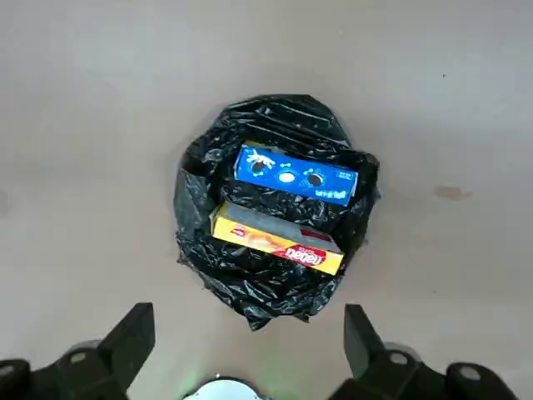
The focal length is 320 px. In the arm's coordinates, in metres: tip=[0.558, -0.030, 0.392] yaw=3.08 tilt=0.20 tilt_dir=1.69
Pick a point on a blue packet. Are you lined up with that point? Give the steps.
Blue packet: pixel (261, 167)
Spot straight below the gripper: (257, 168)
Offset right in the image ≈ 0.006 m
Offset up in the image ≈ 0.001 m
Image right, in the arm's axes = (cos(yaw), sin(yaw)) = (cos(3.08), sin(3.08)) = (-0.998, 0.062)
Image up, in the arm's axes = (-sin(yaw), cos(yaw)) = (-0.062, -0.998)
Move = offset right × image right + offset up × image up = 0.006 × (-0.998, 0.062) + 0.001 × (-0.062, -0.998) = (-0.006, -0.001) m
New position = tip + move = (0.558, -0.030) + (-0.006, -0.001) = (0.552, -0.031) m
Length of the move = √((-0.006)² + (-0.001)²) = 0.006 m
Lined up (within 0.02 m)? 0.006 < 0.02, so yes
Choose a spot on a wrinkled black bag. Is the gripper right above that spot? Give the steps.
Wrinkled black bag: pixel (265, 287)
Spot straight below the gripper: (257, 168)
Offset right in the image ≈ 0.009 m
Offset up in the image ≈ -0.219 m
Image right, in the arm's axes = (cos(yaw), sin(yaw)) = (cos(3.08), sin(3.08)) = (-0.998, 0.062)
Image up, in the arm's axes = (-sin(yaw), cos(yaw)) = (-0.062, -0.998)
Move = offset right × image right + offset up × image up = 0.009 × (-0.998, 0.062) + (-0.219) × (-0.062, -0.998) = (0.005, 0.219) m
New position = tip + move = (0.558, -0.030) + (0.005, 0.219) = (0.563, 0.189) m
Length of the move = √(0.005² + 0.219²) = 0.219 m
Lined up (within 0.02 m)? 0.219 ≥ 0.02, so no
